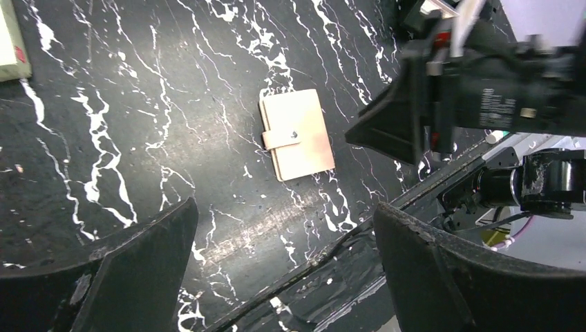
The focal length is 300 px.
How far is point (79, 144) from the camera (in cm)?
29.6
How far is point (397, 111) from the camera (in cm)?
23.6
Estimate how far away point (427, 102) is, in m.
0.212
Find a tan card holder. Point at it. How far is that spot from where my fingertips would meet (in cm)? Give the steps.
Where the fingertips would meet: at (282, 204), depth ≈ 14.9 cm
Tan card holder: at (296, 138), depth ≈ 36.5 cm
Ahead = object depth − fingertip depth = 36.5 − 14.9 = 21.6 cm
Right of the fingertips ≈ 1.3 cm
Down from the fingertips ≈ -5.5 cm
Total distance = √(ahead² + right² + down²) = √(21.6² + 1.3² + (-5.5)²) = 22.3 cm
